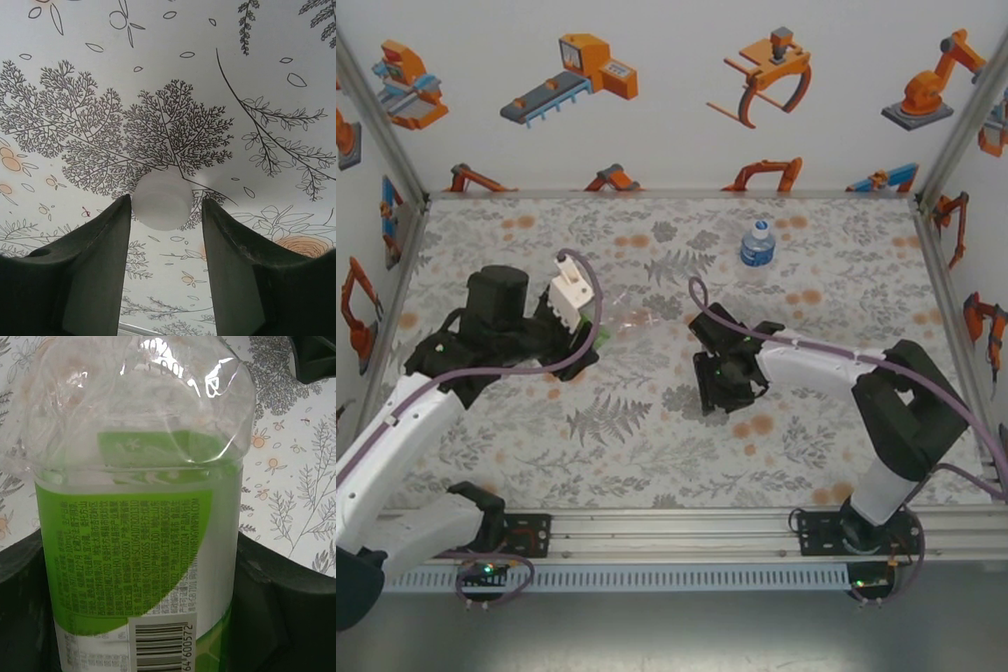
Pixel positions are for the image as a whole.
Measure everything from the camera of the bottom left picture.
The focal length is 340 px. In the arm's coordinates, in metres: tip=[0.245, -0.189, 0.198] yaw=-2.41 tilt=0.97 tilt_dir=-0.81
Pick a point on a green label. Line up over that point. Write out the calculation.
Green label: at (125, 549)
Where the gripper would land: (142, 515)
Error right in the image ≈ 0.000 m
Error up in the image ≈ -0.006 m
Image right, in the arm's axes = (cos(yaw), sin(yaw)) = (cos(-2.41), sin(-2.41)) = (-0.744, -0.668)
Image up, in the arm's axes = (-sin(yaw), cos(yaw)) = (0.668, -0.744)
Move = error right × image right + error up × image up = 0.000 × (-0.744, -0.668) + (-0.006) × (0.668, -0.744) = (-0.004, 0.004) m
Goal = tip + move = (0.245, -0.189) + (-0.004, 0.004) = (0.241, -0.185) m
Distance to move = √((-0.004)² + 0.004²) = 0.006 m
Already lined up (within 0.02 m)? 0.006 < 0.02, so yes
